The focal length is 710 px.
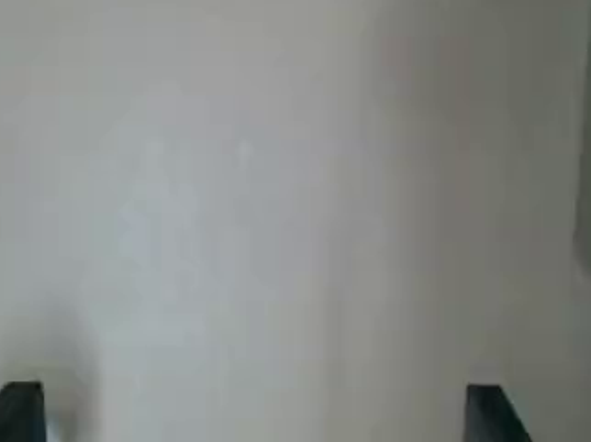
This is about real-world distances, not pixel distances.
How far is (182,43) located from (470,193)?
0.261 m

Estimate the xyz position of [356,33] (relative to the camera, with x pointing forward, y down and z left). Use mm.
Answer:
(552, -148, -48)

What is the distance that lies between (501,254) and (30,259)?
39.1 centimetres

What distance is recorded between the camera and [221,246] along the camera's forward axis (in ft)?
1.945

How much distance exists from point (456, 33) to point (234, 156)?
202 mm

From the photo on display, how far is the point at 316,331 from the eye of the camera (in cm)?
60.6

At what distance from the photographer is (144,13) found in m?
0.552

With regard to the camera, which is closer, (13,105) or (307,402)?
(13,105)

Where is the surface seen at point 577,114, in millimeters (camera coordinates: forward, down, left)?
(561, -85, -225)

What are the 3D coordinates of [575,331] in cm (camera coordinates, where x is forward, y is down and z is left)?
(59.9, 9.1, -23.3)

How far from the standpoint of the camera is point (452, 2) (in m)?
0.544

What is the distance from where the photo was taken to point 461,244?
1.924 ft

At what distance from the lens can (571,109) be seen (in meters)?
0.560

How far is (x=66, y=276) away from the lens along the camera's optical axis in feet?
1.975

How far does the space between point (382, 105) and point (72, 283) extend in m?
0.297

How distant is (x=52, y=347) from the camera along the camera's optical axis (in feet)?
2.021

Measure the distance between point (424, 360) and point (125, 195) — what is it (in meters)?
0.285

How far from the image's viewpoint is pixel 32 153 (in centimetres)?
57.9

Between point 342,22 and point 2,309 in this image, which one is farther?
point 2,309

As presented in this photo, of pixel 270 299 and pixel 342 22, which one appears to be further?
pixel 270 299

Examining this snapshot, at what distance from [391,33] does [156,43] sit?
186 millimetres
